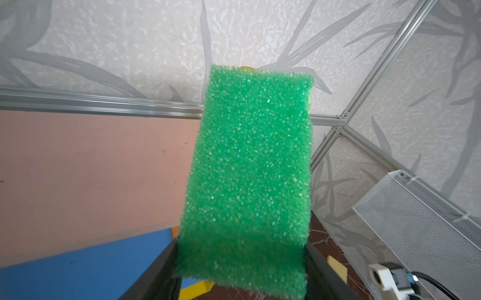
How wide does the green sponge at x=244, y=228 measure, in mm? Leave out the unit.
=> 60
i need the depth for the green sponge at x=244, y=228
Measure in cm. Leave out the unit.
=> 7.9
